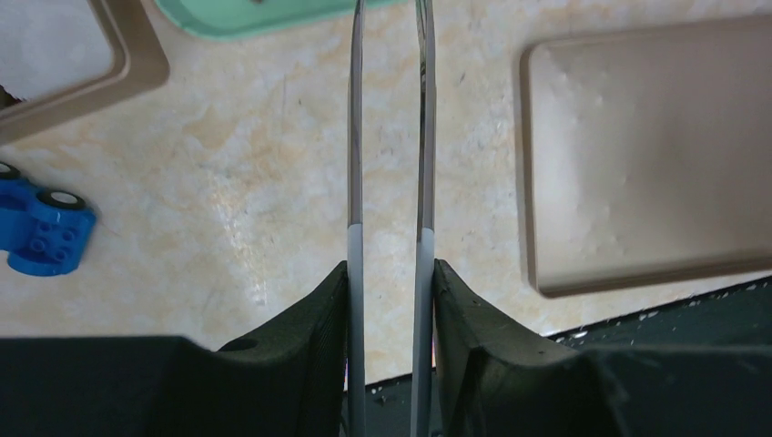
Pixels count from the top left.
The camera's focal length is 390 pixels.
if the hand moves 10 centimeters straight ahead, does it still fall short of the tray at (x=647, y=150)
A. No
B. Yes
B.
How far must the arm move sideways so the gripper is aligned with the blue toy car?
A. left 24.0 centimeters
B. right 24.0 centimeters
A.
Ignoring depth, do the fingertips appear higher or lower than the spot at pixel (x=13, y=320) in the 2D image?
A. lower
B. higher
B.
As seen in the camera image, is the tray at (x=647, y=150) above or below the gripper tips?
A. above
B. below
A.
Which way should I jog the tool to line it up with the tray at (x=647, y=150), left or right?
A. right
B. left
A.
